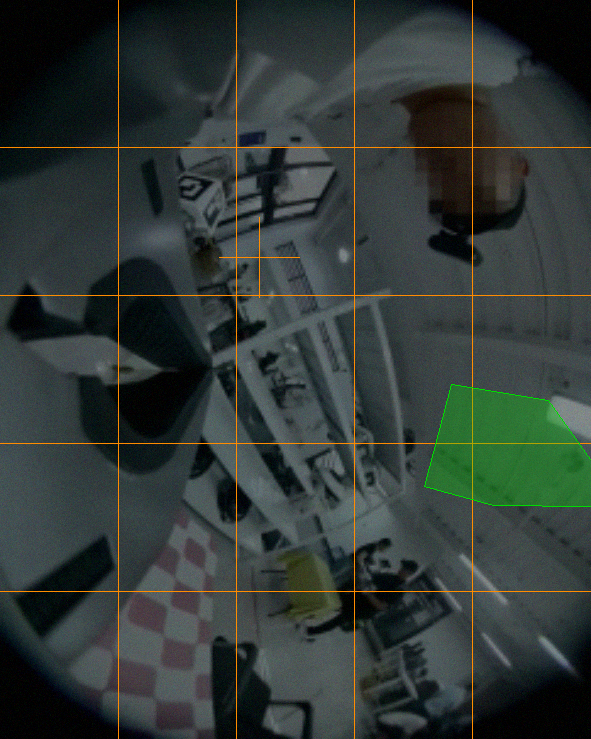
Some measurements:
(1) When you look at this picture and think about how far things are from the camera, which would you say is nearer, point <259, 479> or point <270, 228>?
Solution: point <259, 479>
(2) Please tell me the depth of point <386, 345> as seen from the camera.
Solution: 1.05 metres
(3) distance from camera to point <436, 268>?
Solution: 1.27 metres
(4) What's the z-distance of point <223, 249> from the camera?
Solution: 4.87 metres
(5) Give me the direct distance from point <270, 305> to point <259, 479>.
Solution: 5.85 metres
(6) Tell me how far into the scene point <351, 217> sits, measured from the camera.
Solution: 4.02 metres
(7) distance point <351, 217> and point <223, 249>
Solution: 4.14 metres
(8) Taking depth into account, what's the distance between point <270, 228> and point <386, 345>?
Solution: 6.24 metres
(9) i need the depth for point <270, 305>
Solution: 6.13 metres
